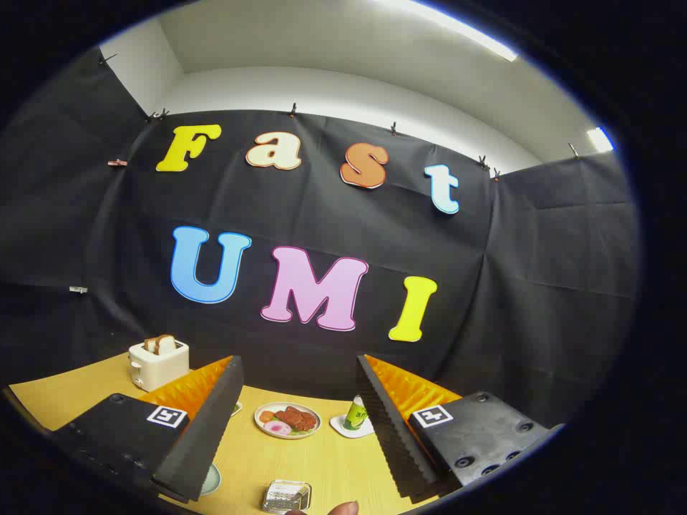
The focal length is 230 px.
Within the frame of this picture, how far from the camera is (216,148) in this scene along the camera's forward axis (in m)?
0.834

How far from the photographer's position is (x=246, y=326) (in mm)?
791

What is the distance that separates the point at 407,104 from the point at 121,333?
2071 mm

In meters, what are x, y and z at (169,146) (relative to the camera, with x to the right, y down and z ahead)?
(-0.829, -0.662, 0.802)

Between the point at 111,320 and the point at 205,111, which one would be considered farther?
the point at 205,111

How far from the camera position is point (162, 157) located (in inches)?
31.24

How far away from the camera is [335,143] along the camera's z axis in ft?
2.929

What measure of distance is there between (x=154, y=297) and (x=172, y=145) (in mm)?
864

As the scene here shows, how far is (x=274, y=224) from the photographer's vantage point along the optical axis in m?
0.835

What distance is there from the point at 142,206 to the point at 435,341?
1.487 meters

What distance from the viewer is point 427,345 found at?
34.77 inches

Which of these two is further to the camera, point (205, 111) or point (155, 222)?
point (205, 111)

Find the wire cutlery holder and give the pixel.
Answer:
(286, 496)

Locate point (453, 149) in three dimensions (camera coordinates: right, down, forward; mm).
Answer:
(606, -650, 1019)

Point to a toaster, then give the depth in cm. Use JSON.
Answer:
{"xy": [159, 363], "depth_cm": 46.8}

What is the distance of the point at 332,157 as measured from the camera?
2.898 ft

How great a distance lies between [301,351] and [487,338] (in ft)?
2.735

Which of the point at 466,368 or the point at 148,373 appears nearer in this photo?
the point at 148,373

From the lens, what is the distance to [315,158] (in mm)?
873

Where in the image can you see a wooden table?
(298, 458)
